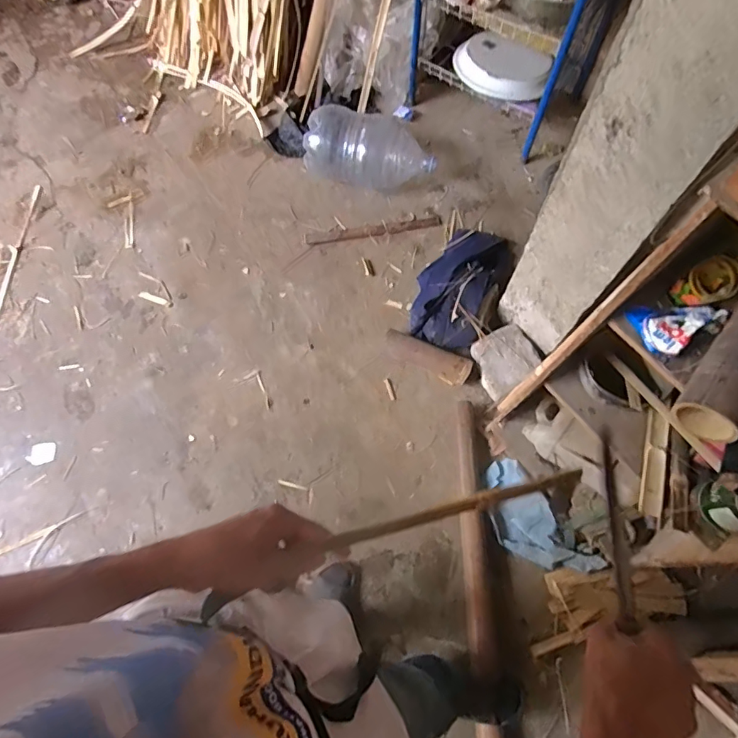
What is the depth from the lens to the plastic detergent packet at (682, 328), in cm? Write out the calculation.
Opposite edges: (623, 318), (729, 316)
Actual size across the line of sight ~ 17.0 cm
Size in pixels = sqrt((729 - 623)**2 + (318 - 316)**2) = 106 px
Focal length ~ 480 px
Depth = focal length * actual size / size in pixels = 480 * 17.0 / 106 = 77.0 cm
